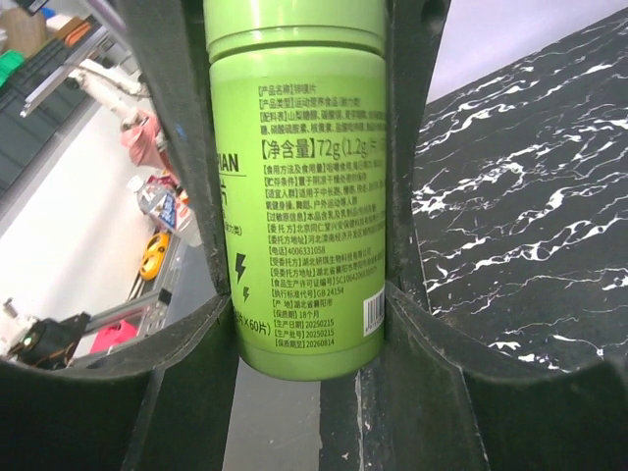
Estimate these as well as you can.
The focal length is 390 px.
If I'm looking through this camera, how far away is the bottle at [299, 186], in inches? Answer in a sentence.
Looking through the camera, the bottle at [299, 186] is about 3.8 inches away.
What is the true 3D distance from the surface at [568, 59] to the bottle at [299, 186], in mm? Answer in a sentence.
In the real scene, the surface at [568, 59] and the bottle at [299, 186] are separated by 683 millimeters, point to point.
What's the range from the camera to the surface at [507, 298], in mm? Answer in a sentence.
The surface at [507, 298] appears at a camera distance of 427 millimeters.
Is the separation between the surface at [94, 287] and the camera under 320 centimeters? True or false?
True.
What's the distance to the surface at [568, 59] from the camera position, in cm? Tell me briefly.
The surface at [568, 59] is at a depth of 58.7 centimeters.
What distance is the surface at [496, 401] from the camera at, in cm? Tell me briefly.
The surface at [496, 401] sits 5.2 centimeters from the camera.
